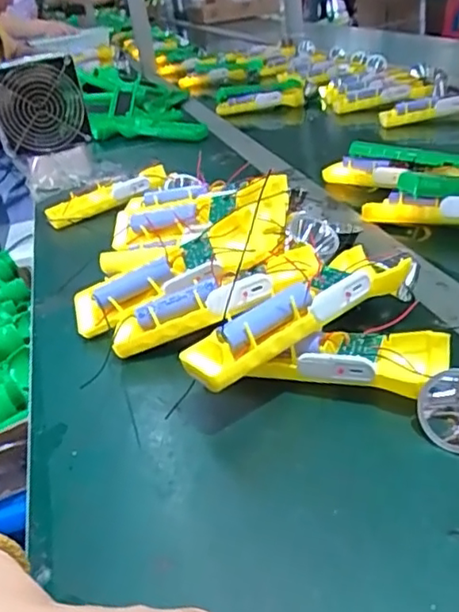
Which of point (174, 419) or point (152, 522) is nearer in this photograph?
point (152, 522)

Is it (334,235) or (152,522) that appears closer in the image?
(152,522)

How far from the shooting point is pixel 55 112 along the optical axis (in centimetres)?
82.0

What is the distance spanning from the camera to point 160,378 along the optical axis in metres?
0.441

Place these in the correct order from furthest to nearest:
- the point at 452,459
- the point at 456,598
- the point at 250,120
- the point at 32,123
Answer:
1. the point at 250,120
2. the point at 32,123
3. the point at 452,459
4. the point at 456,598

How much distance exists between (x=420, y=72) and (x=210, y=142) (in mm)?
489

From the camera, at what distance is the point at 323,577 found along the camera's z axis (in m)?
0.282

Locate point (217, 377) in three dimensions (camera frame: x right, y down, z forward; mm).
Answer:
(-7, 42, 352)

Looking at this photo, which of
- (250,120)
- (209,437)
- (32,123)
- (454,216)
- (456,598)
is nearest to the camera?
(456,598)

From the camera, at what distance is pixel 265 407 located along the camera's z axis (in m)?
0.390

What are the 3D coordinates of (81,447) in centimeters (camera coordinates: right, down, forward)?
(-9.3, 8.9, 38.4)

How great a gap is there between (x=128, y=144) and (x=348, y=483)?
0.806 m

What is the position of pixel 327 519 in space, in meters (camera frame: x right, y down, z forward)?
(0.050, 0.109, 0.311)

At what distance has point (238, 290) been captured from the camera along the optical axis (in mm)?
429

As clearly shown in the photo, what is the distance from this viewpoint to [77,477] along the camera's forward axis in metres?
0.366

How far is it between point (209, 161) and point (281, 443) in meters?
0.580

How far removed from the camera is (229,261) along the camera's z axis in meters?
0.462

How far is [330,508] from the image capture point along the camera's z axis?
0.315 meters

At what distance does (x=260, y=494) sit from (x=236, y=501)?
0.014 m

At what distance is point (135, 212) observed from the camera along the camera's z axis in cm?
58.2

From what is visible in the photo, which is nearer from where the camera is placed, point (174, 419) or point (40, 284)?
point (174, 419)

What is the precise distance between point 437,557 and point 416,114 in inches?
30.52

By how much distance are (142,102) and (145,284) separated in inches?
30.90
